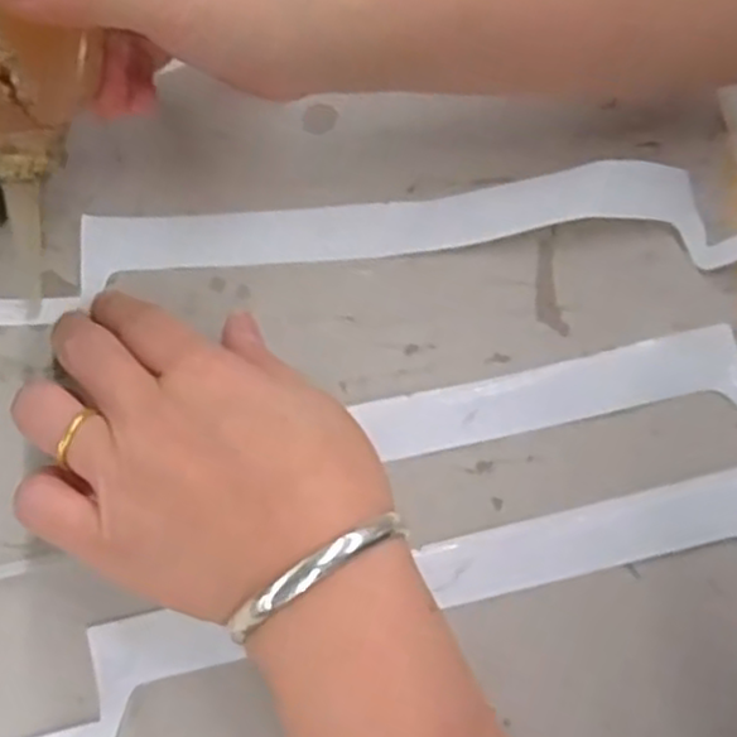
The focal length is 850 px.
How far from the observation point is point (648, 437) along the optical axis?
1.030 ft

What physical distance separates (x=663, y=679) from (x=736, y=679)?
0.02m

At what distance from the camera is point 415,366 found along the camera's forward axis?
318mm

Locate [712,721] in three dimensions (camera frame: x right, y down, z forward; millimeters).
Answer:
(110, 115, 288)

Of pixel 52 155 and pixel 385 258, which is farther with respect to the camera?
pixel 385 258

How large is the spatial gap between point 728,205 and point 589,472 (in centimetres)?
11.7

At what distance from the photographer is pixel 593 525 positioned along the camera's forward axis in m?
0.30

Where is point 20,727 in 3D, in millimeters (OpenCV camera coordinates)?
(-115, 120, 264)

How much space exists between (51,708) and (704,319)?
267 millimetres

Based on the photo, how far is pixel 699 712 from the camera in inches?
11.35

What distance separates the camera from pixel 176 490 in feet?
0.77

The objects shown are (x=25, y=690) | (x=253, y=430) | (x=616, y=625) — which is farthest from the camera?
(x=616, y=625)

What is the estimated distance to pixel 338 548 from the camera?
0.23m

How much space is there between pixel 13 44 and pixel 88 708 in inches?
8.13

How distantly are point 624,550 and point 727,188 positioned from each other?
0.473 ft

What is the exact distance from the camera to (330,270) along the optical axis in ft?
1.07

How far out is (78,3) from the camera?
0.23 metres

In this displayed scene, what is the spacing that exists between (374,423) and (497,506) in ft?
0.17

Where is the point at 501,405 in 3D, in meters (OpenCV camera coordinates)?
(0.046, 0.014, 0.315)

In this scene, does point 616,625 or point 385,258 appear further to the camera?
point 385,258

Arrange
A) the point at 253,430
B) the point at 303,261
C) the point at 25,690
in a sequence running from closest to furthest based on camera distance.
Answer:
the point at 253,430 < the point at 25,690 < the point at 303,261

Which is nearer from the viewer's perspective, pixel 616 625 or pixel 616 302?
pixel 616 625

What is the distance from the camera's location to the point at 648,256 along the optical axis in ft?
1.11
